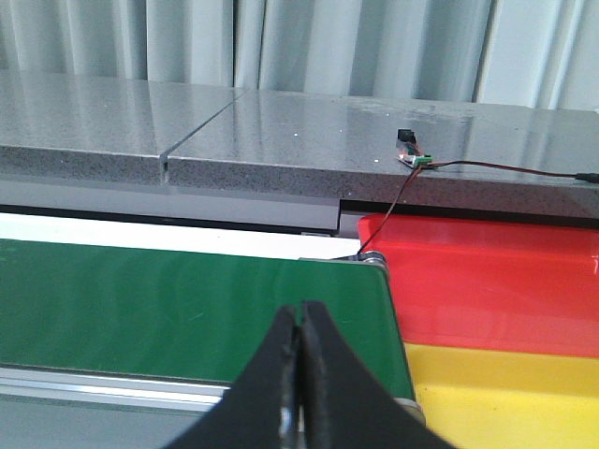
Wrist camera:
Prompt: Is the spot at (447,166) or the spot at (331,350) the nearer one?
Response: The spot at (331,350), by the look of it.

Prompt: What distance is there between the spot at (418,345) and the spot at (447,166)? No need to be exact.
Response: About 0.29 meters apart.

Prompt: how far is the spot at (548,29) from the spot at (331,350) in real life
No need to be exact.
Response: That's roughly 1.20 meters.

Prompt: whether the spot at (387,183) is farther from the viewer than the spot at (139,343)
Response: Yes

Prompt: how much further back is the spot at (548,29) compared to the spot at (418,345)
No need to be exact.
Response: Something like 0.69 meters.

